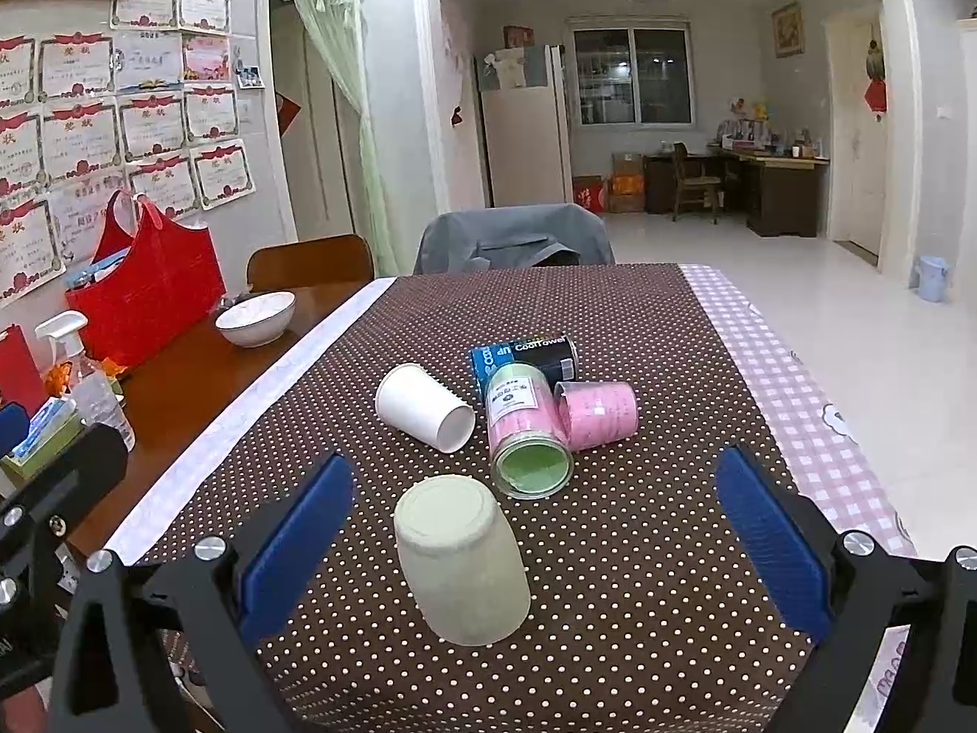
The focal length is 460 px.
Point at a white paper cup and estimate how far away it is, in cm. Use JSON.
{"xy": [414, 405], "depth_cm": 42.7}
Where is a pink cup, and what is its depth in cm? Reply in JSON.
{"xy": [599, 412], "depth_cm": 39.8}
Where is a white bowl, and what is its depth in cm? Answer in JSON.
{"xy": [267, 322], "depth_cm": 70.1}
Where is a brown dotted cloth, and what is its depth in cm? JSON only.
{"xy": [652, 635], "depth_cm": 23.7}
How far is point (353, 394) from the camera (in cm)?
54.9
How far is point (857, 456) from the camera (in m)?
0.35
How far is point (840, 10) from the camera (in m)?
2.43
